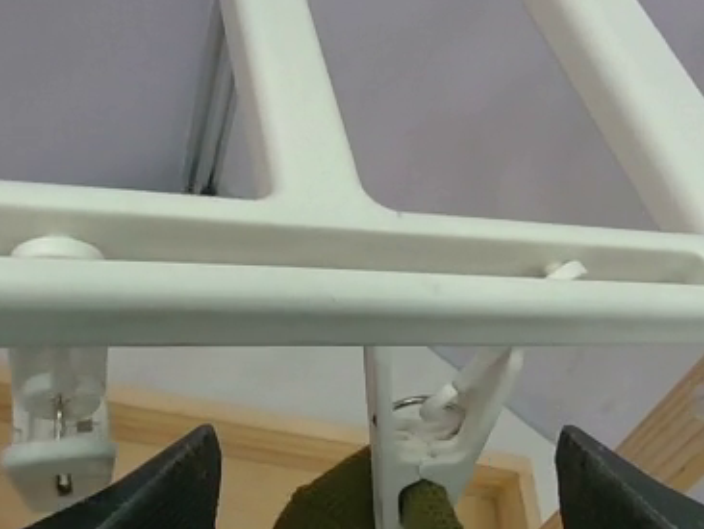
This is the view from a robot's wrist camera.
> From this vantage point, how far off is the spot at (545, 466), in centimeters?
69.0 cm
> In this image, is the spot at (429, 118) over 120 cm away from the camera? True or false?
false
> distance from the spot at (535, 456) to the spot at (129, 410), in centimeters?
37.6 cm
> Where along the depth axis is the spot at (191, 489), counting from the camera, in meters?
0.124 m
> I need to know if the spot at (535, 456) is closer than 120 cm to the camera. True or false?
true
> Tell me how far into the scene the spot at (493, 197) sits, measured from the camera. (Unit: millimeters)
671 mm
